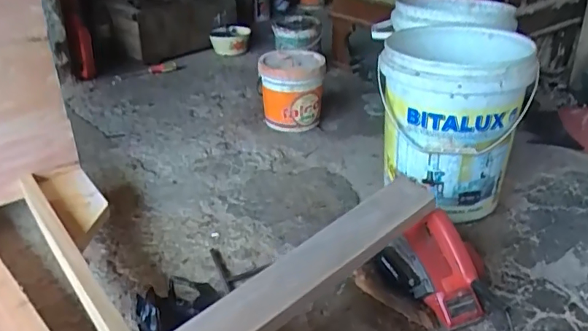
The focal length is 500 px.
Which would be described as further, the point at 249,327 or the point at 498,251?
the point at 498,251

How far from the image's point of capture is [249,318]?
2.246 ft

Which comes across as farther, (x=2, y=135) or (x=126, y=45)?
(x=126, y=45)

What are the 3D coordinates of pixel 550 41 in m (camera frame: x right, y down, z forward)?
(0.984, -0.474, 1.916)

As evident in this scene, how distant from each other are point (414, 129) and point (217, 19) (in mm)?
1344

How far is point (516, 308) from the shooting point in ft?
2.940

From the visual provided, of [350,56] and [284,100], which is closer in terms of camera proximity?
[284,100]

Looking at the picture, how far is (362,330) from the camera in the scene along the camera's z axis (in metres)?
0.847

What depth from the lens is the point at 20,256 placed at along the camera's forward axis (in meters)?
0.982

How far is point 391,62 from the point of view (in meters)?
1.046

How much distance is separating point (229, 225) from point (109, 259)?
254mm

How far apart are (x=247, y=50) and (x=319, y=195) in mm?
1041

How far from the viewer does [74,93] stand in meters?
1.627

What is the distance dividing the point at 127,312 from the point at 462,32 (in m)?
0.927

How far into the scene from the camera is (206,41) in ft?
6.505

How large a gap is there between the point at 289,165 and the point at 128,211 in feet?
1.394

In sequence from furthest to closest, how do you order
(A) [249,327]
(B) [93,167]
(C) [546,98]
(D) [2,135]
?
1. (C) [546,98]
2. (B) [93,167]
3. (D) [2,135]
4. (A) [249,327]

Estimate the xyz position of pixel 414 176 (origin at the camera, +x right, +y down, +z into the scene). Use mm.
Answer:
(260, 23, 1083)

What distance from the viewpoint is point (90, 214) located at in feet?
3.374

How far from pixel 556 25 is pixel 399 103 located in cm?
112.1

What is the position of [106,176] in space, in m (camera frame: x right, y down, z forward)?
(-0.470, 0.027, 1.256)

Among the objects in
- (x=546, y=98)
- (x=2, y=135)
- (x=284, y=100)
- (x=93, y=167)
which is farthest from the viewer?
(x=546, y=98)

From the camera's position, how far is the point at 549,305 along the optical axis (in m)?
0.904
